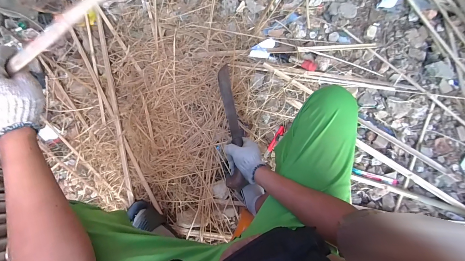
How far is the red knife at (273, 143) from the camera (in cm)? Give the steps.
Opposite edges: (284, 126), (264, 156)
Actual size across the line of sight ~ 15.1 cm
Size in pixels = sqrt((284 - 264)**2 + (156 - 126)**2) = 36 px
Focal length ~ 220 px
Distance = focal length * actual size / size in pixels = 220 * 15.1 / 36 = 92.3 cm
